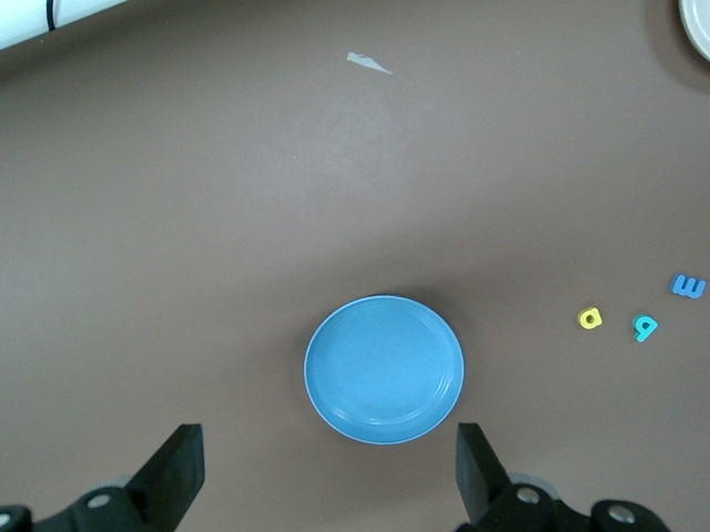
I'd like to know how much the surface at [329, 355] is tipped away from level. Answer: 11°
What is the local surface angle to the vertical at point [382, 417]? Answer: 74°
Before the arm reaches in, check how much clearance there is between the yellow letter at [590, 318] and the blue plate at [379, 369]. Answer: 154 millimeters
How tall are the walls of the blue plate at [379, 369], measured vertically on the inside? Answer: 17 millimeters
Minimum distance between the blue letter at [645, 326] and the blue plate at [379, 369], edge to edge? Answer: 223 millimeters
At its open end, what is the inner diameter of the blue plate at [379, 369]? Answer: 179 millimeters
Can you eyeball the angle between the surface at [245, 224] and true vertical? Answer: 90°
